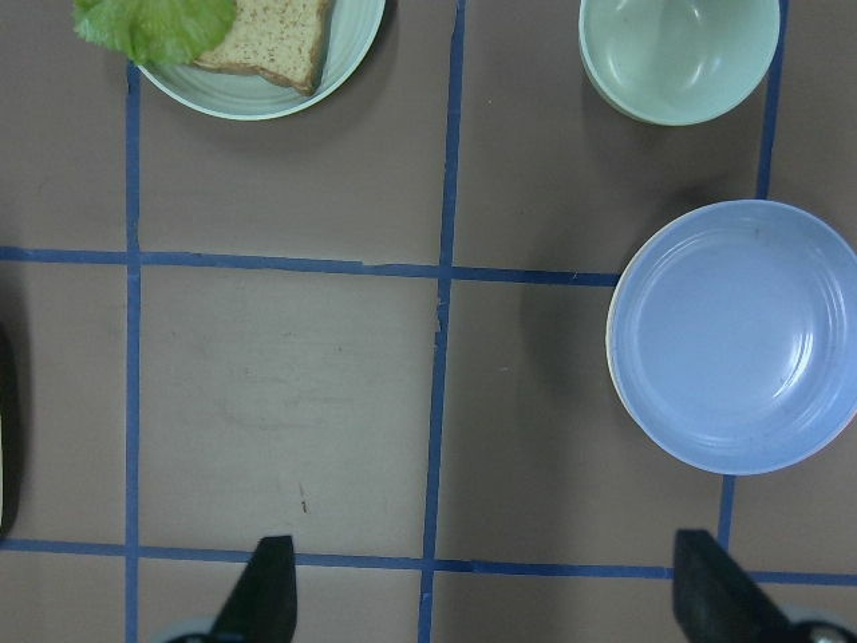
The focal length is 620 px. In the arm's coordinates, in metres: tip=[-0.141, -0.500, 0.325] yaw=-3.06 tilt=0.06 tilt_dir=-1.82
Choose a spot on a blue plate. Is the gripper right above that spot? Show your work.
Blue plate: at (733, 315)
Spot straight below the gripper: (443, 371)
Error right in the image ~ 0.227 m
Error up in the image ~ 0.041 m
Image right, in the arm's axes = (cos(yaw), sin(yaw)) = (cos(-3.06), sin(-3.06)) = (-0.997, -0.082)
Image up, in the arm's axes = (-sin(yaw), cos(yaw)) = (0.082, -0.997)
Move = error right * image right + error up * image up = 0.227 * (-0.997, -0.082) + 0.041 * (0.082, -0.997) = (-0.223, -0.059) m
New position = tip + move = (-0.141, -0.500) + (-0.223, -0.059) = (-0.364, -0.559) m
Distance to move = sqrt((-0.223)**2 + (-0.059)**2) = 0.231 m
Lined up (within 0.02 m)? 0.231 >= 0.02, so no
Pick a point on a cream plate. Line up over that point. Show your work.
Cream plate: at (216, 94)
Spot straight below the gripper: (443, 371)
Error right in the image ~ -0.166 m
Error up in the image ~ 0.213 m
Image right, in the arm's axes = (cos(yaw), sin(yaw)) = (cos(-3.06), sin(-3.06)) = (-0.997, -0.082)
Image up, in the arm's axes = (-sin(yaw), cos(yaw)) = (0.082, -0.997)
Move = error right * image right + error up * image up = -0.166 * (-0.997, -0.082) + 0.213 * (0.082, -0.997) = (0.183, -0.199) m
New position = tip + move = (-0.141, -0.500) + (0.183, -0.199) = (0.042, -0.699) m
Distance to move = sqrt(0.183**2 + (-0.199)**2) = 0.270 m
Already lined up (within 0.02 m)? 0.270 >= 0.02, so no
